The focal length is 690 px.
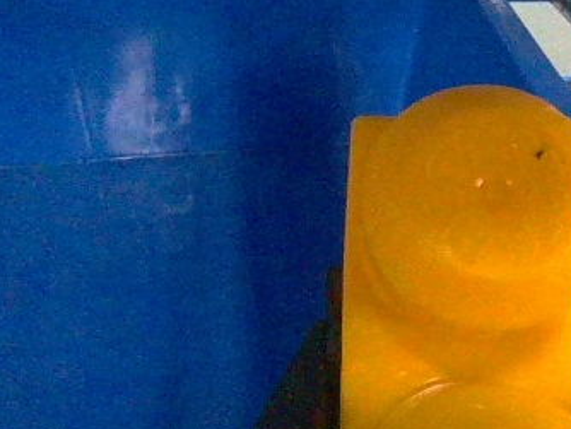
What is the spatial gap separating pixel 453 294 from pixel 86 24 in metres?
0.431

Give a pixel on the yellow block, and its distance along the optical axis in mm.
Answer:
(481, 228), 66 mm

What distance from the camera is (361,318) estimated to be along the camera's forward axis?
7.8cm

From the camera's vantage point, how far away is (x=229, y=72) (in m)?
0.484

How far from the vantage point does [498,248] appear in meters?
0.065

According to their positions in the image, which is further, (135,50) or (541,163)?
(135,50)

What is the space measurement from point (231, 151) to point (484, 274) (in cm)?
46.8

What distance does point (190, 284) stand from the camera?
44.6cm

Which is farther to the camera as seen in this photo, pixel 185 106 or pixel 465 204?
pixel 185 106

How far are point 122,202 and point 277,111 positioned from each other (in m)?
0.125

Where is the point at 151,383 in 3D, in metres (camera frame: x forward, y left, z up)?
(0.398, 0.072, -0.093)

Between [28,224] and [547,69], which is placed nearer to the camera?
[547,69]

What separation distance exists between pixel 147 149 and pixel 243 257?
0.121 m

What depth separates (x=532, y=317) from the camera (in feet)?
0.224

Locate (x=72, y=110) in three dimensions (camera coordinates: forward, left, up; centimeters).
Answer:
(49.5, 14.2, 7.1)

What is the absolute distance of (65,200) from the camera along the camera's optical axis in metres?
0.496

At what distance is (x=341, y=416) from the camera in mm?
78

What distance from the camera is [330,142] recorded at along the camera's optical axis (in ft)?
1.728
